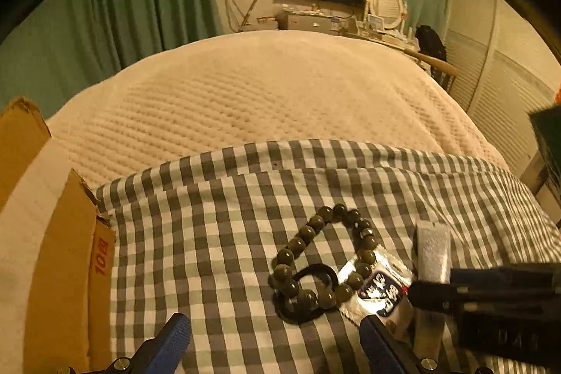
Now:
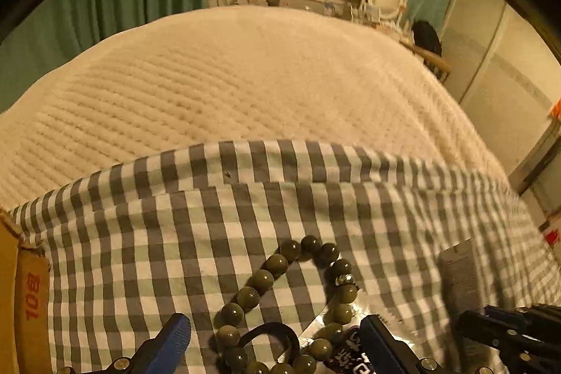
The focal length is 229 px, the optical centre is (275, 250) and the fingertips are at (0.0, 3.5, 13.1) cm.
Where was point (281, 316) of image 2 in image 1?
[322, 260]
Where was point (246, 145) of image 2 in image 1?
[287, 143]
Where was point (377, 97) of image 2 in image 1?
[383, 103]
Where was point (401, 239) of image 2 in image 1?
[408, 209]
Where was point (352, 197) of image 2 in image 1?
[367, 178]
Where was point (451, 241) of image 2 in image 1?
[454, 214]
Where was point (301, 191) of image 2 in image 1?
[329, 174]
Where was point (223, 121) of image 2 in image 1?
[266, 127]
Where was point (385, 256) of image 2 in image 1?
[397, 222]
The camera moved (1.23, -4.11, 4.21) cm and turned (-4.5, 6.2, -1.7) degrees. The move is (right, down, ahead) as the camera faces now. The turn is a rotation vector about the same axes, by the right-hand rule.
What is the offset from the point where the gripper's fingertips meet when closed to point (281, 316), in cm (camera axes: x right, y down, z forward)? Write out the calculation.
In image 1: (322, 260)
Lens distortion: small
Corrected for the turn = (322, 260) rotated by (4.5, -6.2, 1.7) degrees = (297, 243)
Shift in y = 243 − 316 = -73 px
Pixels from centre = 243 − 250 = -7 px
Depth = (focal length × move down − pixels from centre × move ahead) ÷ shift = (229 × (-4.11) − (-7) × 4.21) ÷ (-73) = (-941.19 − (-29.47)) ÷ (-73) = -911.72 ÷ (-73) = 12.5 cm
Right of the camera = (x − centre x) × depth ÷ focal length = (281 − 275) × 12.5 ÷ 229 = 0.3 cm
Down from the camera = (y − centre y) × depth ÷ focal length = (316 − 250) × 12.5 ÷ 229 = 3.6 cm
From the fingertips = (right, down, depth) − fingertips = (0.3, 3.6, 12.5) − (0.0, 3.5, 13.1) = (0.3, 0.1, -0.6) cm
Between the fingers? yes
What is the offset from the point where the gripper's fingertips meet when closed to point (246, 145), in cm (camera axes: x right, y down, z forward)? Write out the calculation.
In image 1: (287, 143)
Lens distortion: too large to triangulate
Estimated depth ≈ 13.8 cm
Right of the camera ≈ -1.9 cm
Down from the camera ≈ -6.9 cm
From the fingertips = (right, down, depth) − fingertips = (-1.9, -6.9, 13.8) − (0.0, 3.5, 13.1) = (-1.9, -10.4, 0.7) cm
Between the fingers? no
